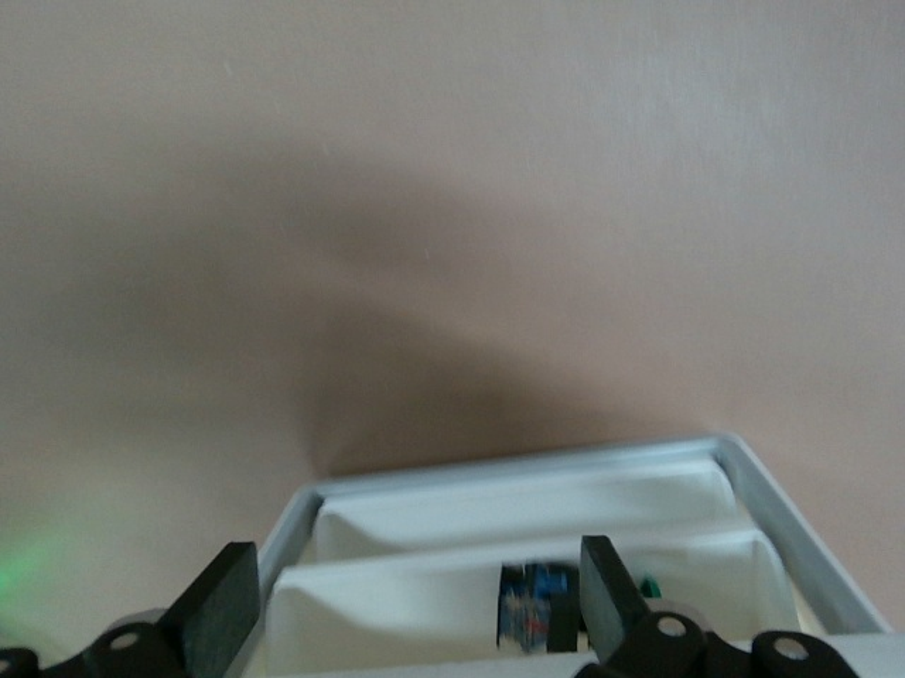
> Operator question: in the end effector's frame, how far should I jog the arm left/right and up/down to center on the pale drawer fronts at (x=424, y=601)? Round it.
left by 1 cm, down by 8 cm
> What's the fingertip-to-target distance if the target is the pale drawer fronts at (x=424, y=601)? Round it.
14 cm
